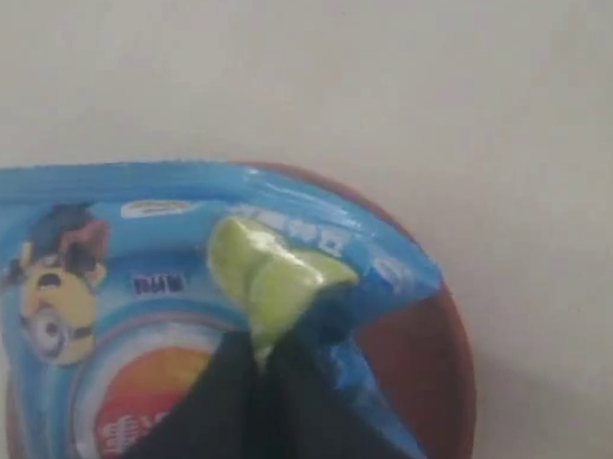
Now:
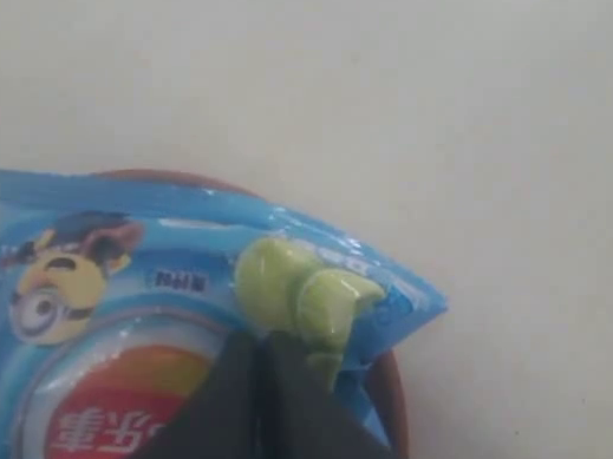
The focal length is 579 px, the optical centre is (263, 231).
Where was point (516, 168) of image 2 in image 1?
[531, 61]
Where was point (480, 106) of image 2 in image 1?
[481, 13]
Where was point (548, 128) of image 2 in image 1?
[556, 11]
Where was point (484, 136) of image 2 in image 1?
[492, 40]
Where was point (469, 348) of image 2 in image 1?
[521, 245]
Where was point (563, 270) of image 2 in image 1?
[601, 146]
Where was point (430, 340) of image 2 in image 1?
[481, 247]
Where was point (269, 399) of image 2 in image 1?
on the gripper
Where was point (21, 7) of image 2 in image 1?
[53, 60]
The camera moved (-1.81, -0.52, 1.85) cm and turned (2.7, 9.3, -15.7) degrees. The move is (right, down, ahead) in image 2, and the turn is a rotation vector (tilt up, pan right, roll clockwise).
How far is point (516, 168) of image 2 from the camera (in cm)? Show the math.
Match in image 1: (531, 61)
Lens distortion: small
Corrected for the turn = (531, 61) rotated by (-2.7, -9.3, 15.7) degrees = (452, 160)
Disparity in x = 452 − 516 = -64 px
Pixels from centre = 452 − 263 = 189 px
Depth = (focal length × move right − pixels from centre × move ahead) ÷ disparity = (579 × (-1.81) − 189 × 1.85) ÷ (-64) = (-1047.99 − 349.65) ÷ (-64) = -1397.64 ÷ (-64) = 21.8 cm
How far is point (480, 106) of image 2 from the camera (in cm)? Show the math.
Match in image 1: (481, 13)
Lens distortion: small
Corrected for the turn = (481, 13) rotated by (-2.7, -9.3, 15.7) degrees = (421, 104)
Disparity in x = 421 − 480 = -59 px
Pixels from centre = 421 − 263 = 158 px
Depth = (focal length × move right − pixels from centre × move ahead) ÷ disparity = (579 × (-1.81) − 158 × 1.85) ÷ (-59) = (-1047.99 − 292.3) ÷ (-59) = -1340.29 ÷ (-59) = 22.7 cm
